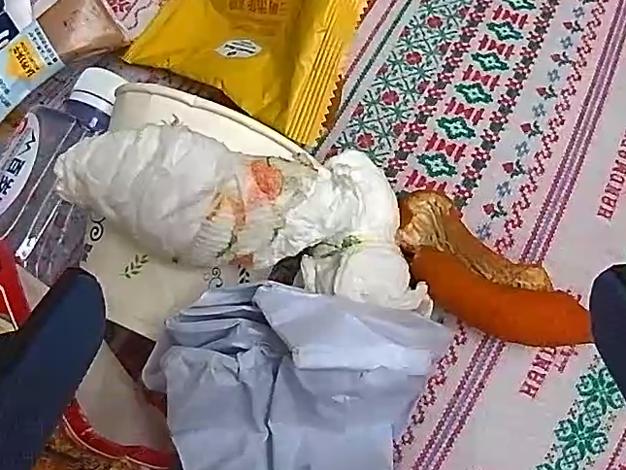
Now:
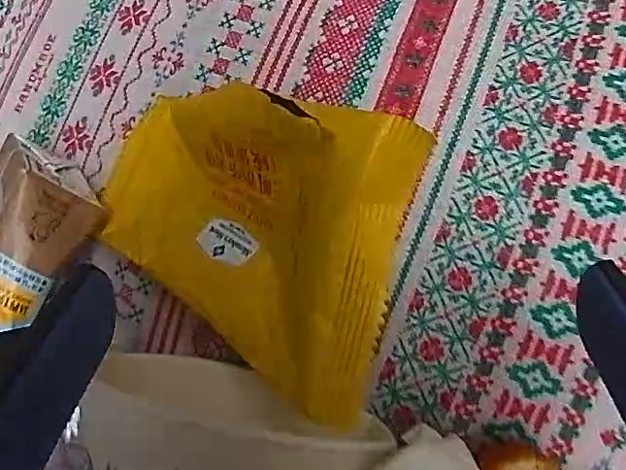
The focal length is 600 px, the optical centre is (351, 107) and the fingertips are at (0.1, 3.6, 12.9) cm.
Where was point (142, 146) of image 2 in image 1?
[175, 7]
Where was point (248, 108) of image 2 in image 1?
out of view
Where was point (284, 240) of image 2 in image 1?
[281, 36]
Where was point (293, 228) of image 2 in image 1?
[289, 25]
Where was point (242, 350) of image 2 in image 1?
[241, 104]
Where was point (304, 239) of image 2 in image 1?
[297, 27]
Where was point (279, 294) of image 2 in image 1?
[273, 69]
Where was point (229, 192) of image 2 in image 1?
[244, 22]
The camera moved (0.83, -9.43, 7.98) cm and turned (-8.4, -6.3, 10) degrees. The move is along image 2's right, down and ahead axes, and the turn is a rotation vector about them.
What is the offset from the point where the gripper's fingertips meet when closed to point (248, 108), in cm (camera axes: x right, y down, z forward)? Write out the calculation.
Same point in image 1: out of view, so can't triangulate
Depth ≈ 15.7 cm
Right of the camera = (x − centre x) × depth / focal length = (248 − 351) × 15.7 / 600 = -2.7 cm
Down from the camera = (y − centre y) × depth / focal length = (108 − 107) × 15.7 / 600 = 0.0 cm
Offset = (right, down, depth) − fingertips = (-2.7, 0.0, 15.7) − (0.1, 3.6, 12.9) = (-2.8, -3.6, 2.8) cm
Is that point where the fingertips would close? no
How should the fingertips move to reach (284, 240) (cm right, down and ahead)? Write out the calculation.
Same point in image 1: (281, 36)
Lens distortion: small
Corrected for the turn = (281, 36) rotated by (8.4, 6.3, -10) degrees = (327, -46)
Disparity in y = -46 − 240 = -286 px
Pixels from centre = -46 − 107 = -153 px
Depth = (focal length × move down − pixels from centre × move ahead) / disparity = (600 × (-9.43) − (-153) × 7.98) / (-286) = (-5658 − (-1220.94)) / (-286) = -4437.06 / (-286) = 15.5 cm
Right of the camera = (x − centre x) × depth / focal length = (284 − 351) × 15.5 / 600 = -1.7 cm
Down from the camera = (y − centre y) × depth / focal length = (240 − 107) × 15.5 / 600 = 3.4 cm
Offset = (right, down, depth) − fingertips = (-1.7, 3.4, 15.5) − (0.1, 3.6, 12.9) = (-1.8, -0.2, 2.6) cm
Is that point where the fingertips would close? no
